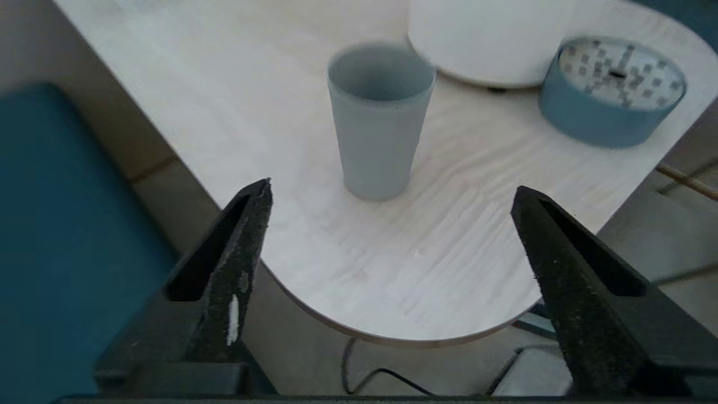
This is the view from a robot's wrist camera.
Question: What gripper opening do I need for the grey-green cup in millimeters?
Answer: 72 mm

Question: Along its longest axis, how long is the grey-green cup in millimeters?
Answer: 135 mm

